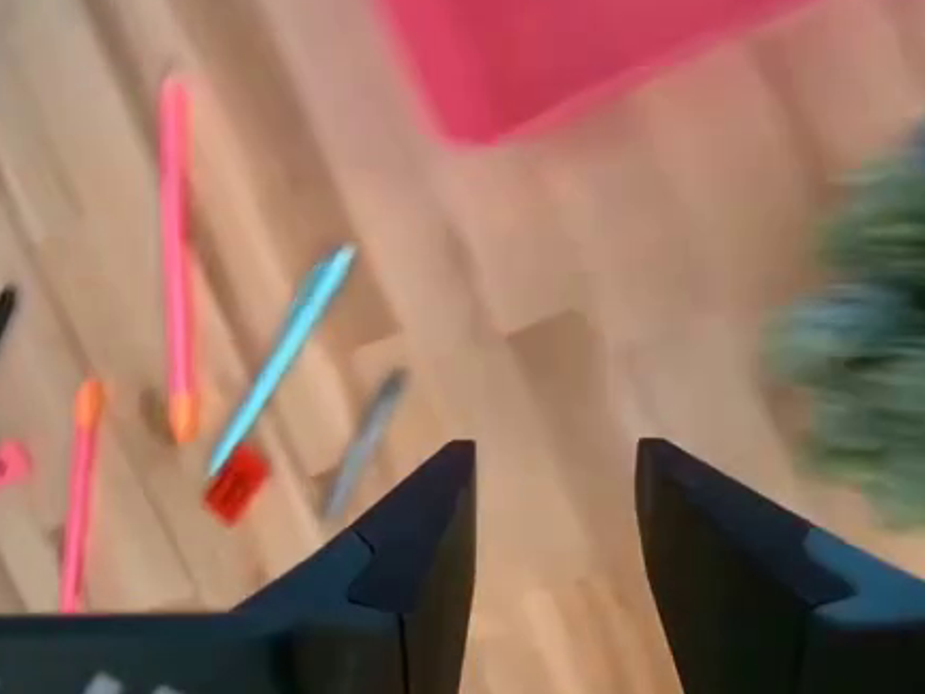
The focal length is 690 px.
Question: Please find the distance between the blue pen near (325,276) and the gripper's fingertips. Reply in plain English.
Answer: Distance from the fingertips to the blue pen: 23.4 cm.

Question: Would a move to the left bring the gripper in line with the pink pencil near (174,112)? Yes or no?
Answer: Yes.

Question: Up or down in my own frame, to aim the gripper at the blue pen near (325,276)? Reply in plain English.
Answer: To aim directly at the blue pen near (325,276), the end effector must shift, in its own frame, down.

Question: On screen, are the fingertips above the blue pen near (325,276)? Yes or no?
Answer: No.

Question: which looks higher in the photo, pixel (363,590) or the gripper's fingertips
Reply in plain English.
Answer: The gripper's fingertips are higher in the photo.

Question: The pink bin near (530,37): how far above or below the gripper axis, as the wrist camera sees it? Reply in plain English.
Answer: Measured in the wrist cam image, the pink bin's vertical distance from the end effector's aim line is 7.6 cm up.

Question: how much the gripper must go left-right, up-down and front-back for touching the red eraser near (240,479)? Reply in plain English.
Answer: In gripper coordinates, the offset from the fingertips to the red eraser near (240,479) is 14.5 cm to the left, 13.3 cm down and 21.5 cm forward.

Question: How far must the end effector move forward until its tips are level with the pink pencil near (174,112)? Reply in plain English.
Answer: The remaining forward travel before the fingers are even with the pink pencil near (174,112) is 24.7 cm.

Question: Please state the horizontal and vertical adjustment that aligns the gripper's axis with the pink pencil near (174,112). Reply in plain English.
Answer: In the end effector's frame, pointing the fingers straight at the pink pencil near (174,112) calls for a shift of 16.4 cm to the left and 4.6 cm up.

